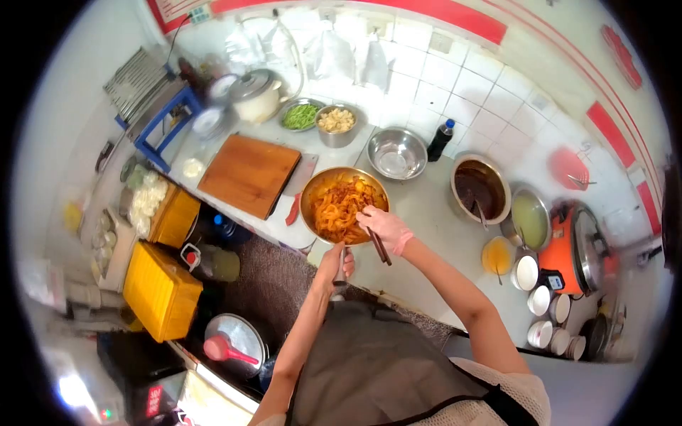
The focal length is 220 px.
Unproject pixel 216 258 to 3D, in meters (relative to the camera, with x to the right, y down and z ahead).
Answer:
(-0.802, 0.246, 1.153)

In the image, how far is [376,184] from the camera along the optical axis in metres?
0.618

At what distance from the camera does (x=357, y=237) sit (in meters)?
0.581

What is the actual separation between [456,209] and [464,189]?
8.3 centimetres

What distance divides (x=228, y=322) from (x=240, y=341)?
13.2 centimetres

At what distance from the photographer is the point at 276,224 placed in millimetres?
736

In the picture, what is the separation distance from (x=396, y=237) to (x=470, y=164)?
0.487 metres

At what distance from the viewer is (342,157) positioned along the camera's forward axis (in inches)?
36.81

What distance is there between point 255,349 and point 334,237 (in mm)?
842

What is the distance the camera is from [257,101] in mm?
763

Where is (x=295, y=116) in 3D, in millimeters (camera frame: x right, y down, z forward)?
(-229, -443, 861)

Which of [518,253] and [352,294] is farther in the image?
[352,294]

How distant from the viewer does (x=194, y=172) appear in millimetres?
770

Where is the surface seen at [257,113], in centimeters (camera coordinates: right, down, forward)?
(-38.9, -45.3, 80.5)

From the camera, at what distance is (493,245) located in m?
0.643

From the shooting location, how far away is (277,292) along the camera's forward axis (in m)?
1.363

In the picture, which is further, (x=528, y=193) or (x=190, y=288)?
(x=190, y=288)

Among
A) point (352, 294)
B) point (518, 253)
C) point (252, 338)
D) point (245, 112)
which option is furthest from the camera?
point (352, 294)

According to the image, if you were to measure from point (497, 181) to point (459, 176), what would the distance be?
154mm

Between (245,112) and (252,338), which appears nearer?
(245,112)

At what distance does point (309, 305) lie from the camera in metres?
0.424

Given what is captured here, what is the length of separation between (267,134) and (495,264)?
103.8cm

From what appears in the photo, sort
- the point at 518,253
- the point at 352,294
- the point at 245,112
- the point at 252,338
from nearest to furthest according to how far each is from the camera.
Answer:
the point at 518,253 < the point at 245,112 < the point at 252,338 < the point at 352,294
